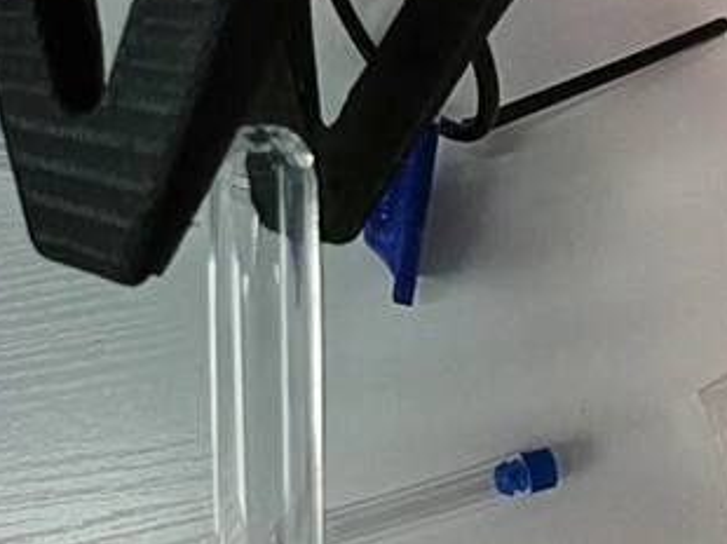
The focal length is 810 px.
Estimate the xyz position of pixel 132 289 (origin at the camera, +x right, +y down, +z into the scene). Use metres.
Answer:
(-0.072, 0.006, 0.246)

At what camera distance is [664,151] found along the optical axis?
0.268 meters

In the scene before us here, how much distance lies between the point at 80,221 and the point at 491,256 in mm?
193

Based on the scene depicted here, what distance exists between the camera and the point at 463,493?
24.0 cm

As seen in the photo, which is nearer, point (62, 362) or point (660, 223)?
point (62, 362)

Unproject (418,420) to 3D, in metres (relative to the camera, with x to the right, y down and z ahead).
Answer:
(0.017, 0.045, 0.243)

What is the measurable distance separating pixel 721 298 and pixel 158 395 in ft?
0.615

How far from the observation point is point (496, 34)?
27.2 centimetres

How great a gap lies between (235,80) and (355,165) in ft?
0.110

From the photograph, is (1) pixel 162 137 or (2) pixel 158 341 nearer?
(1) pixel 162 137

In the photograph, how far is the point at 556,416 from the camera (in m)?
0.246

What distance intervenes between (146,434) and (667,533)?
0.168 metres

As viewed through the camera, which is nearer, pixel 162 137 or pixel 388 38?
pixel 162 137

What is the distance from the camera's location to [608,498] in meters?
0.242

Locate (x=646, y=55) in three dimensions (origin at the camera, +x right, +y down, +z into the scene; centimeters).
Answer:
(10.0, -7.4, 26.4)

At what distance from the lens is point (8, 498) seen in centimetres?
22.9

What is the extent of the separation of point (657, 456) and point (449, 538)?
0.072 metres

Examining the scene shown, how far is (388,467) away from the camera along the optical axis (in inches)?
9.44

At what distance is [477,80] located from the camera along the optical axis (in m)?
0.264

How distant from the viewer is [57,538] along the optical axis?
0.748 feet

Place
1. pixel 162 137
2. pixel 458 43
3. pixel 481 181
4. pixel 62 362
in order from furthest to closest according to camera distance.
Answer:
pixel 481 181 > pixel 62 362 > pixel 458 43 > pixel 162 137

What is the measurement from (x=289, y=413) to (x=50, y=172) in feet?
0.125

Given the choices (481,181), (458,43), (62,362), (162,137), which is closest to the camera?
(162,137)
